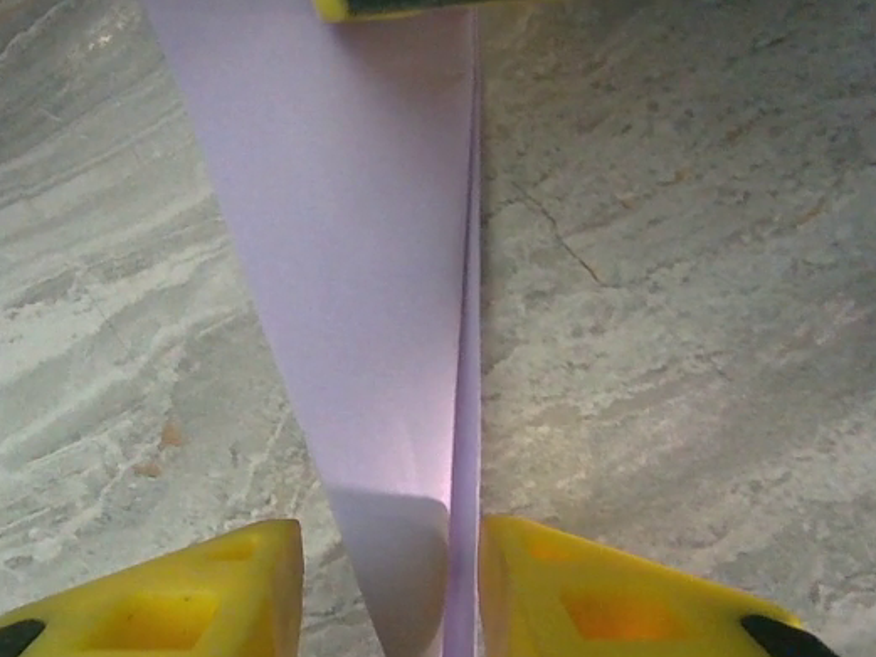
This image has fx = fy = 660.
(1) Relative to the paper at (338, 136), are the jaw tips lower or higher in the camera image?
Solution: Lower.
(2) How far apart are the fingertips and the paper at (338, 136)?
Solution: About 6.4 cm.
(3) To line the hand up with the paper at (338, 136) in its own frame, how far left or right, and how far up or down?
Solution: Left 0.8 cm and up 5.1 cm.
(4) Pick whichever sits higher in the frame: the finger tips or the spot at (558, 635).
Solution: The finger tips.
